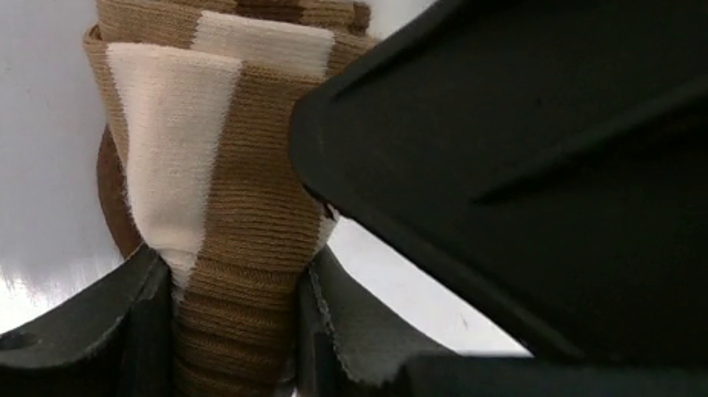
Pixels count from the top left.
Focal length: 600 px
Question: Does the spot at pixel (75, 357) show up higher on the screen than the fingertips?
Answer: No.

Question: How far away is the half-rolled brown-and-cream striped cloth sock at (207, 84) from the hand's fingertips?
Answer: My estimate: 0.063 meters.

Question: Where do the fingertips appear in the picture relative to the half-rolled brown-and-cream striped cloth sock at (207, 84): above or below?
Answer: In the picture, the fingertips are below the half-rolled brown-and-cream striped cloth sock at (207, 84).

